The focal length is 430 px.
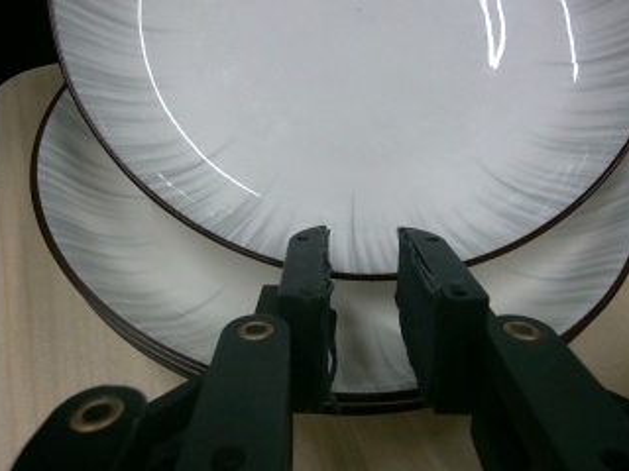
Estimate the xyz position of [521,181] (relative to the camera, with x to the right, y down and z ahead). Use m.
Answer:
(0.056, -0.015, 0.114)

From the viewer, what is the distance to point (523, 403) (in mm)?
52

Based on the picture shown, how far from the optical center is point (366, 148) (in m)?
0.141

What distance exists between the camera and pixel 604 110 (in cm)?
11.2

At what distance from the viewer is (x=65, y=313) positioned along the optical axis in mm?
137

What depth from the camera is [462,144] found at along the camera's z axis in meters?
0.135

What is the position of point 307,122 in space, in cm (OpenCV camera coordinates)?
(-0.2, -3.8, 14.4)

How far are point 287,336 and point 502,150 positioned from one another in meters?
0.096

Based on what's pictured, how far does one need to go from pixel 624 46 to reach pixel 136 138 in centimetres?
14.1

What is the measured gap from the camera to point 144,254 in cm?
10.3

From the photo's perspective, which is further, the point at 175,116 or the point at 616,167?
the point at 175,116

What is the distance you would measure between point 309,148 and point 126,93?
57 mm

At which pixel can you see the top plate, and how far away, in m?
(352, 108), 0.146 m

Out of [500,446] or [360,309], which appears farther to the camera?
[360,309]

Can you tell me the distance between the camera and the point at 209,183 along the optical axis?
12.3 cm

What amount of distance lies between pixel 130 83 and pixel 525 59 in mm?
128

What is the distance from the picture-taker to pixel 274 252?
0.348 ft

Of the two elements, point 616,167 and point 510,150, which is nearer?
point 616,167
